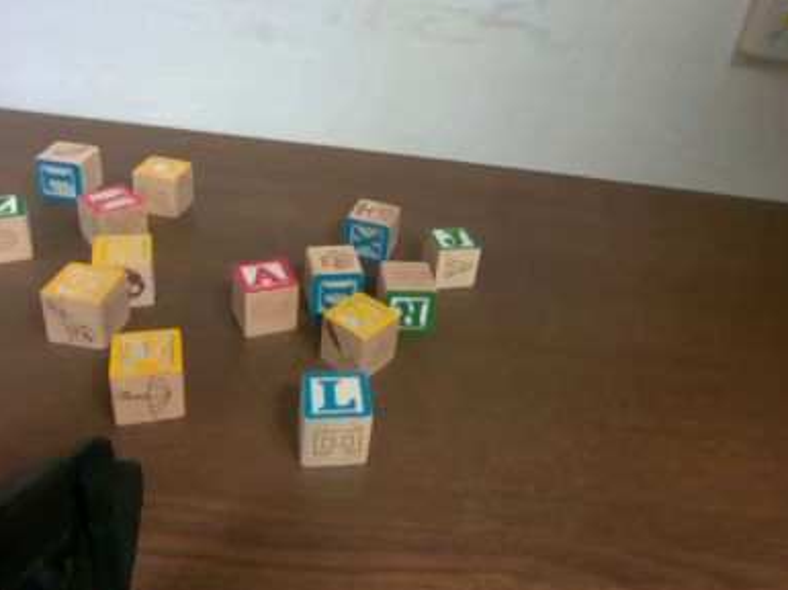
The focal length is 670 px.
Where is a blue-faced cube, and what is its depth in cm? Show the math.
Location: (68, 164)
Opposite edges: (68, 142), (68, 201)
Apparent span = 201 - 142 = 59 px
Real span ≈ 4.2 cm
Depth = focal length × real span / apparent span = 670 × 4.2 / 59 = 47.7 cm
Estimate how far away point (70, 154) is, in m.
0.46
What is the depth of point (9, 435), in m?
0.29
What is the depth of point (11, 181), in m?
0.48
